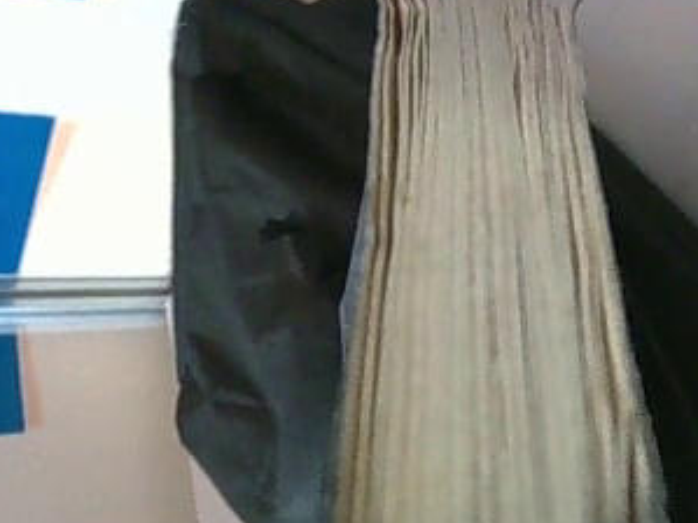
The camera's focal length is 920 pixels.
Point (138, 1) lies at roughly 605 millimetres from the camera.
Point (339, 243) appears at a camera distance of 377 millimetres.
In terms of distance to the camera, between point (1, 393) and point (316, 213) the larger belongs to point (1, 393).
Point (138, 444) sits 885 millimetres from the camera.
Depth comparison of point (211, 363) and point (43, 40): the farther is point (43, 40).
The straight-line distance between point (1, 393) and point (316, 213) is 583 millimetres.
